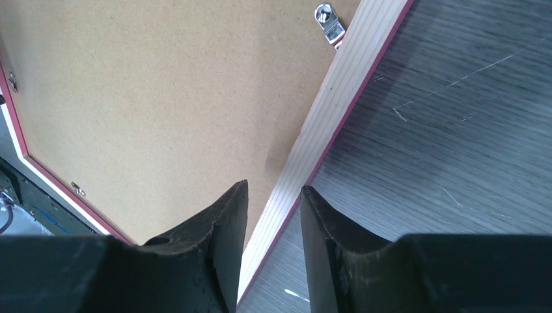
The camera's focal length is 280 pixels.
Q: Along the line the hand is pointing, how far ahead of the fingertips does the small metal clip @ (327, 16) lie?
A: ~3.9 cm
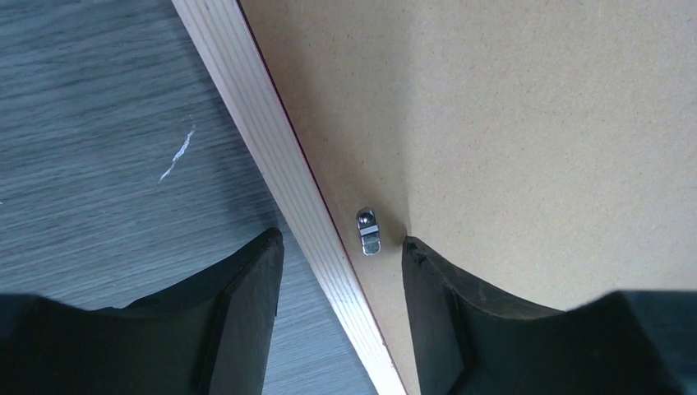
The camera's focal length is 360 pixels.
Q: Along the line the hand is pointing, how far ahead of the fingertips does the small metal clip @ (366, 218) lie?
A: ~1.2 cm
